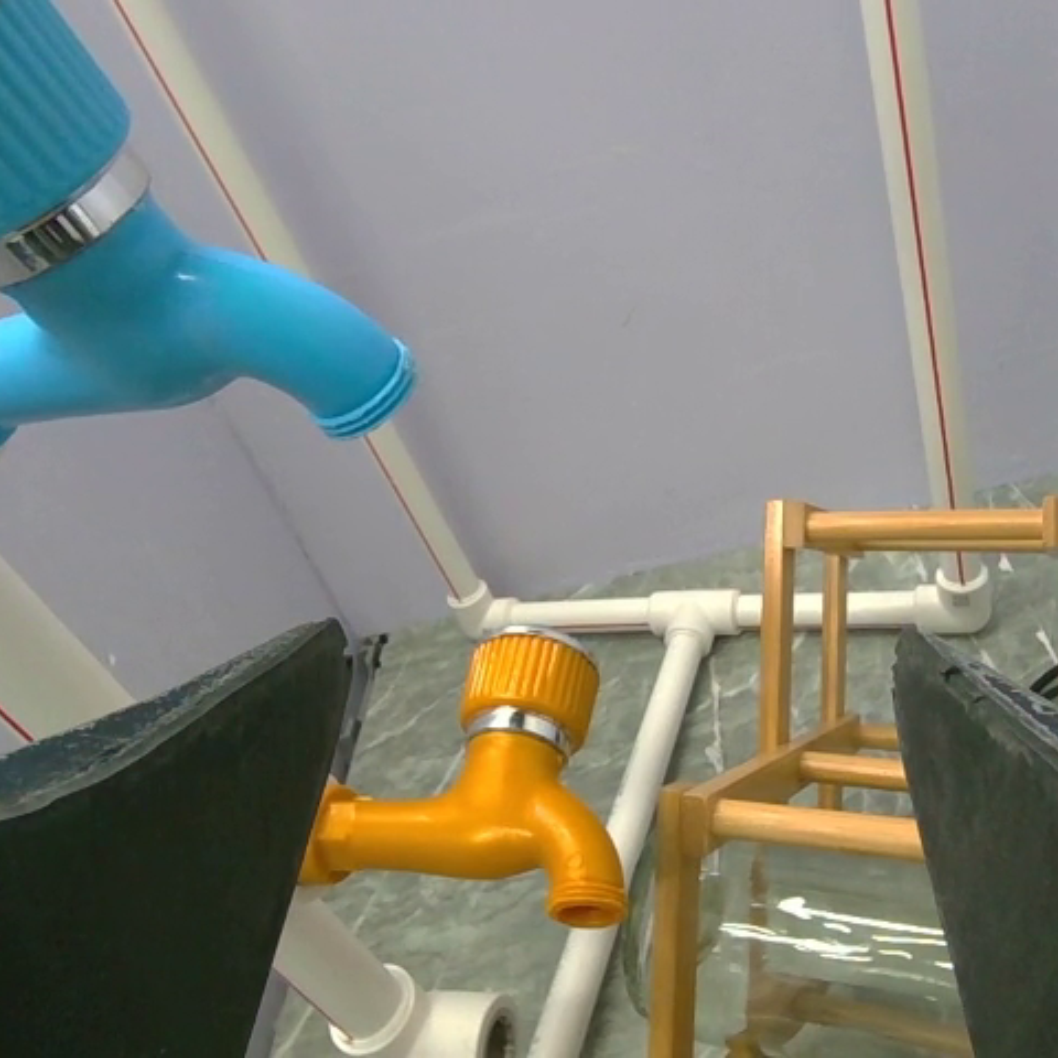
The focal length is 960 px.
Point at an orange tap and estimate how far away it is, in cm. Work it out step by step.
Pixel: (505, 825)
Edges: (465, 875), (505, 631)
Size in pixels = √((505 − 465)² + (875 − 631)²) = 247 px
Actual size ≈ 6.6 cm
Depth = focal length × actual size / size in pixels = 960 × 6.6 / 247 = 25.7 cm
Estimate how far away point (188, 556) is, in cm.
63.9
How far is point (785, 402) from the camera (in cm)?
71.8
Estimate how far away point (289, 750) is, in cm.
12.6
